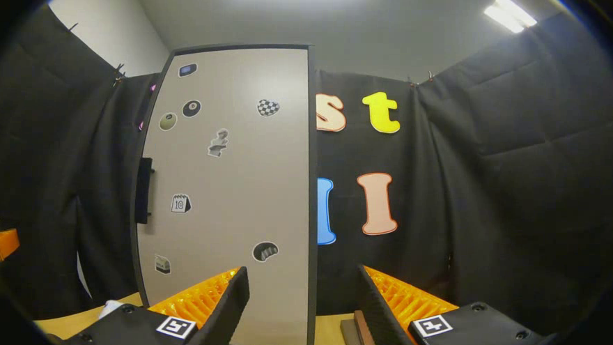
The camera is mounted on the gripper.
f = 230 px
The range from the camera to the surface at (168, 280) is 35.4 cm.
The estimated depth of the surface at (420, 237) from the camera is 83.0 cm.
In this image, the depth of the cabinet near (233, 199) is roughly 39.4 cm.
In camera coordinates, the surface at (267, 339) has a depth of 34.2 cm.
